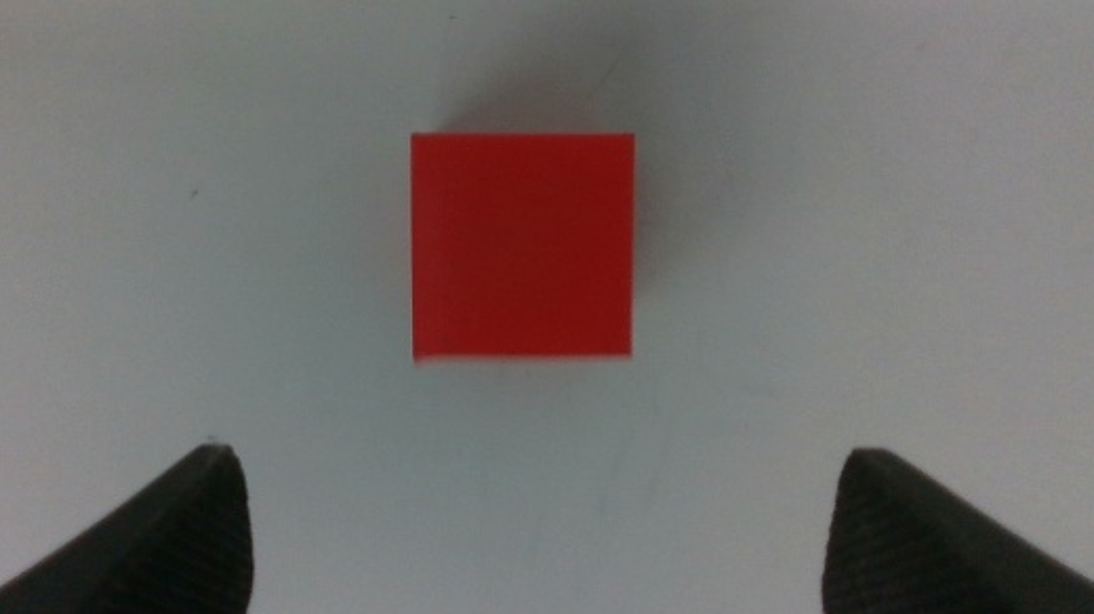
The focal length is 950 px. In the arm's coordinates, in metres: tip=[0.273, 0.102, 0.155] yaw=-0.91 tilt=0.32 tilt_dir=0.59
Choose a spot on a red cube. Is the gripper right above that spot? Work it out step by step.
Red cube: at (522, 196)
Spot straight below the gripper: (494, 378)
Error right in the image ≈ 0.005 m
Error up in the image ≈ 0.047 m
Image right, in the arm's axes = (cos(yaw), sin(yaw)) = (cos(-0.91), sin(-0.91)) = (0.614, -0.790)
Image up, in the arm's axes = (-sin(yaw), cos(yaw)) = (0.790, 0.614)
Move = error right × image right + error up × image up = 0.005 × (0.614, -0.790) + 0.047 × (0.790, 0.614) = (0.040, 0.025) m
Target = tip + move = (0.273, 0.102) + (0.040, 0.025) = (0.313, 0.127) m
Distance to move = √(0.040² + 0.025²) = 0.047 m
Lined up (within 0.02 m)? 0.047 ≥ 0.02, so no
